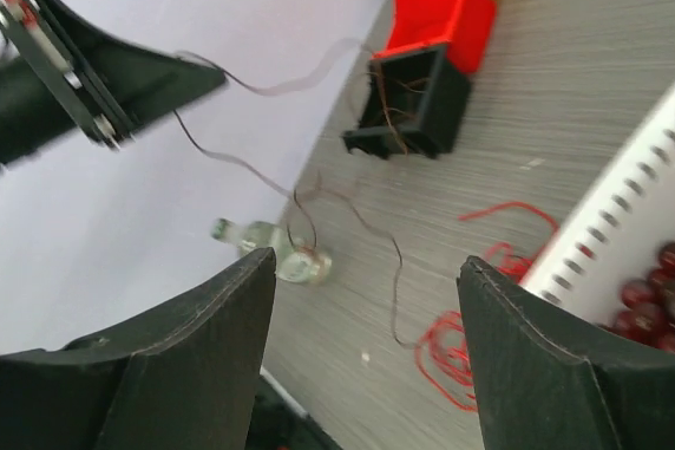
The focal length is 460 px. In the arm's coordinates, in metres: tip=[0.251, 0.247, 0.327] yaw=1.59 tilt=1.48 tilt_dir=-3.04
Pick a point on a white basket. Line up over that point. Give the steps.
White basket: at (674, 184)
Spot straight below the gripper: (647, 402)
Error right in the image ≈ 0.076 m
Error up in the image ≈ 0.103 m
Image right, in the arm's axes = (cos(yaw), sin(yaw)) = (cos(1.59), sin(1.59)) = (-0.019, 1.000)
Image up, in the arm's axes = (-sin(yaw), cos(yaw)) = (-1.000, -0.019)
Move = error right · image right + error up · image up = 0.076 · (-0.019, 1.000) + 0.103 · (-1.000, -0.019) = (-0.104, 0.074) m
New position = tip + move = (0.251, 0.247) + (-0.104, 0.074) = (0.147, 0.321) m
Length of the move = √((-0.104)² + 0.074²) = 0.128 m
Lined up already (within 0.02 m)? 0.128 ≥ 0.02, so no
